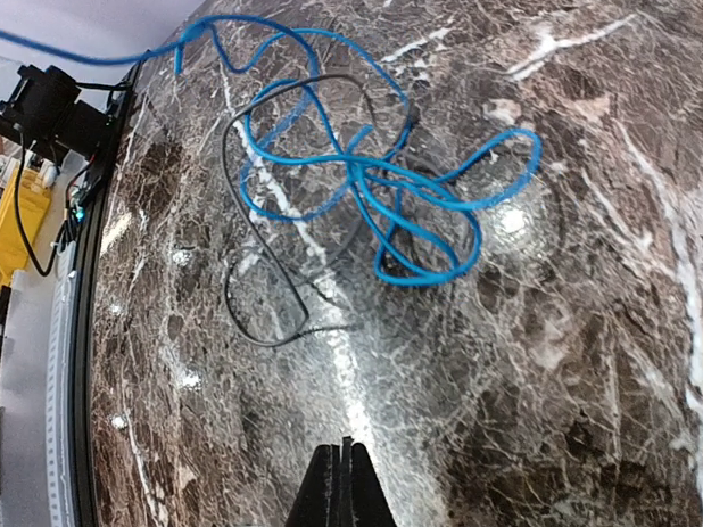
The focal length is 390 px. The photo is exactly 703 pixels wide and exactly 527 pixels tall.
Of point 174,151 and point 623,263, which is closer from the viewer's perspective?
point 623,263

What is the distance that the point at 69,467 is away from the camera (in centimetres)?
23.9

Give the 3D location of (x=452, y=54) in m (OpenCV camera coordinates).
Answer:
(0.048, -0.099, 0.162)

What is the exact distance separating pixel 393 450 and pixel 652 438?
3.24 inches

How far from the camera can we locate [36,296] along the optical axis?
1.388ft

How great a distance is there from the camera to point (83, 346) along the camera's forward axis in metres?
0.278

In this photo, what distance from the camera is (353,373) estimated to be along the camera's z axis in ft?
0.452

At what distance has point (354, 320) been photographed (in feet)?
0.476

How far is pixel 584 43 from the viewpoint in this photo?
12.6 centimetres

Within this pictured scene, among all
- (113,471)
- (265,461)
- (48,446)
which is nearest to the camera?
(265,461)

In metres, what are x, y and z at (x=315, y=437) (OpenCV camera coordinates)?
(-0.013, 0.065, 0.136)

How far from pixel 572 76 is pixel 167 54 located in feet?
1.630

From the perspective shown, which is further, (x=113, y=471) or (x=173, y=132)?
(x=173, y=132)

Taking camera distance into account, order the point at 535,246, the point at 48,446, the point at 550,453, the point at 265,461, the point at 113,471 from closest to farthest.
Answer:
the point at 550,453
the point at 535,246
the point at 265,461
the point at 113,471
the point at 48,446

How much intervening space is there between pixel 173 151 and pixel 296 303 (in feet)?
0.675

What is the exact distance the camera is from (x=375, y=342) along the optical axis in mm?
137

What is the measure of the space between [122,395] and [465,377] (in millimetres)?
221

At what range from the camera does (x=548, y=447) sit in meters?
0.095

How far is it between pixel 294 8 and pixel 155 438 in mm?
325

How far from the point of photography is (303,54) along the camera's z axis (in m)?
0.231

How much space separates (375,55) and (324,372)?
163 millimetres

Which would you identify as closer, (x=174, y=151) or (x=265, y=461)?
(x=265, y=461)

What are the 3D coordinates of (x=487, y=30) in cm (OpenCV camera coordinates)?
(6.6, -11.1, 15.6)
